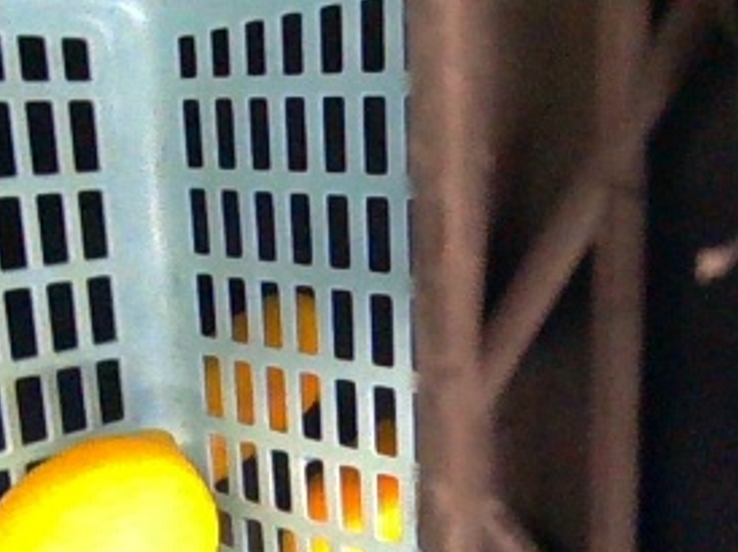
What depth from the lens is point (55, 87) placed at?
332mm

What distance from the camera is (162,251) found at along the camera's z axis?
13.67 inches

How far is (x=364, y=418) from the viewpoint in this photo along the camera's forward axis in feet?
0.979

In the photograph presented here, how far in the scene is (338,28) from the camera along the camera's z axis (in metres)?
0.290

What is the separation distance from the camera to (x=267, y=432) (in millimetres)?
324

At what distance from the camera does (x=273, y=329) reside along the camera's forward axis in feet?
1.051

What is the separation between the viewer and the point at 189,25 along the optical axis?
0.327m

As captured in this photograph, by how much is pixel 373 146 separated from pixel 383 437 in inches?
3.11

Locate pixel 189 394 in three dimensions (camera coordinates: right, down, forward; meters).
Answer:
(-0.056, 0.038, 0.348)

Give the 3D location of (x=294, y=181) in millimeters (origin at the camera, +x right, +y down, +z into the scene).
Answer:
(-20, -25, 302)

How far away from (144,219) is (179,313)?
0.031 m

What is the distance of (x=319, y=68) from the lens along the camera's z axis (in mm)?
290

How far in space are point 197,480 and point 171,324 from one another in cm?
5.1

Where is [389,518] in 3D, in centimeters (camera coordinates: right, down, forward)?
(0.6, 6.9, 30.2)

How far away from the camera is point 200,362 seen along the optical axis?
1.127 feet

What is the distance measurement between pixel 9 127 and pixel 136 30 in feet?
0.154

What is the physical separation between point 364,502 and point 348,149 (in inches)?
3.87
